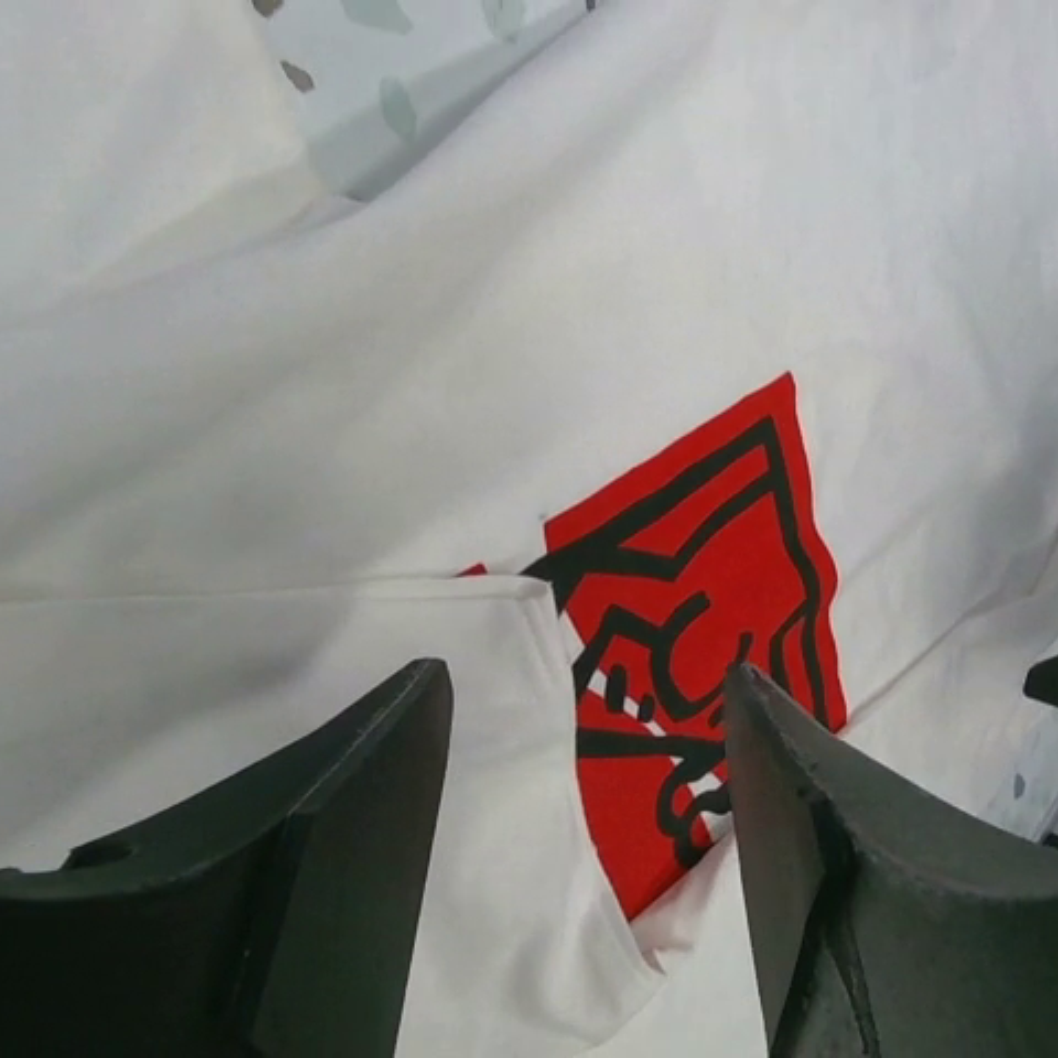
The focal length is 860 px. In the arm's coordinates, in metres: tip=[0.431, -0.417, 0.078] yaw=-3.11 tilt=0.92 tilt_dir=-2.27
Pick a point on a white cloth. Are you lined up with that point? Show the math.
White cloth: at (104, 144)
Spot straight below the gripper: (409, 601)
Gap right in the image ≈ -0.052 m
Gap up in the image ≈ 0.088 m
Image right, in the arm's axes = (cos(yaw), sin(yaw)) = (cos(-3.11), sin(-3.11)) = (-1.000, -0.032)
Image up, in the arm's axes = (-sin(yaw), cos(yaw)) = (0.032, -1.000)
Move = gap right × image right + gap up × image up = -0.052 × (-1.000, -0.032) + 0.088 × (0.032, -1.000) = (0.055, -0.086) m
Goal = tip + move = (0.431, -0.417) + (0.055, -0.086) = (0.486, -0.503) m
Distance to move = √(0.055² + (-0.086)²) = 0.102 m
Lined up (within 0.02 m)? 0.102 ≥ 0.02, so no
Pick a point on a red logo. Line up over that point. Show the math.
Red logo: at (693, 571)
Spot straight below the gripper: (409, 601)
Gap right in the image ≈ 0.094 m
Gap up in the image ≈ -0.009 m, ignoring height (the point only appears above the landing spot because of the viewpoint)
Image right, in the arm's axes = (cos(yaw), sin(yaw)) = (cos(-3.11), sin(-3.11)) = (-1.000, -0.032)
Image up, in the arm's axes = (-sin(yaw), cos(yaw)) = (0.032, -1.000)
Move = gap right × image right + gap up × image up = 0.094 × (-1.000, -0.032) + (-0.009) × (0.032, -1.000) = (-0.094, 0.006) m
Goal = tip + move = (0.431, -0.417) + (-0.094, 0.006) = (0.337, -0.411) m
Distance to move = √((-0.094)² + 0.006²) = 0.094 m
Lined up before the move (within 0.02 m)? 0.094 ≥ 0.02, so no
